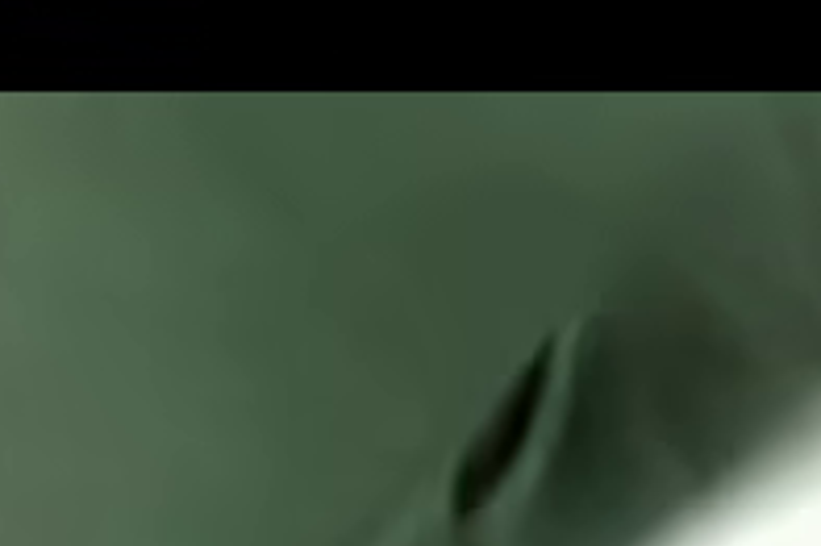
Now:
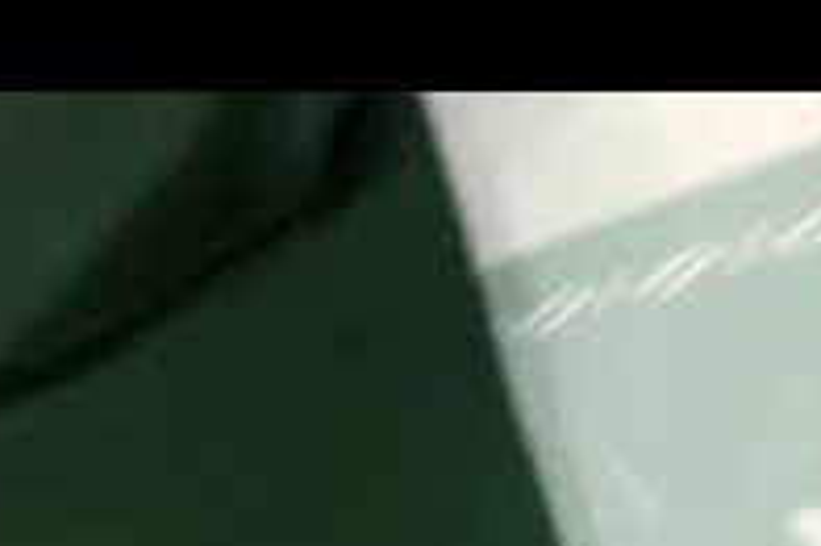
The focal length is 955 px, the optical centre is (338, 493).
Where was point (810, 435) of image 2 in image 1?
out of view
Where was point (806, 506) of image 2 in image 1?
out of view
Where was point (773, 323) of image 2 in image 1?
out of view
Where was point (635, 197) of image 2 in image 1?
out of view
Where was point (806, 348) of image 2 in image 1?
out of view
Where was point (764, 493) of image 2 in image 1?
out of view
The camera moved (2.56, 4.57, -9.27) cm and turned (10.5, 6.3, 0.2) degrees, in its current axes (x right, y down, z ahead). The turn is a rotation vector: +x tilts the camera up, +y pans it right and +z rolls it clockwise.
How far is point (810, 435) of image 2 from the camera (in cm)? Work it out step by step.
Match in image 1: out of view, so can't triangulate
Depth ≈ 24.1 cm
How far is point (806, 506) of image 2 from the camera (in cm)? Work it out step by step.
Match in image 1: out of view, so can't triangulate
Depth ≈ 24.4 cm
